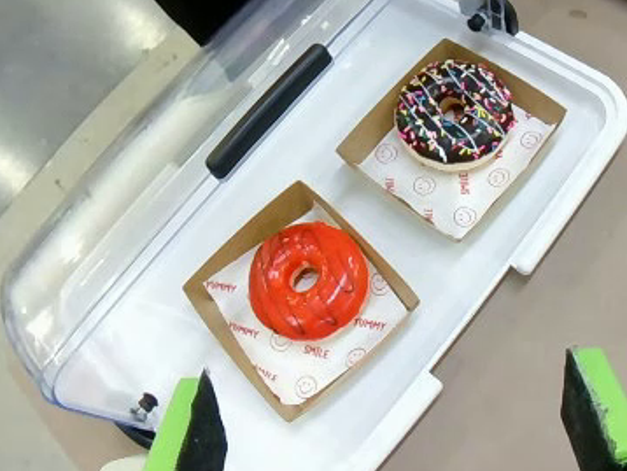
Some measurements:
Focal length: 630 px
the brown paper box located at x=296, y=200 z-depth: 0.501 m.
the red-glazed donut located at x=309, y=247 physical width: 0.090 m.
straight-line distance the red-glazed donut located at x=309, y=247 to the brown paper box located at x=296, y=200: 0.050 m.
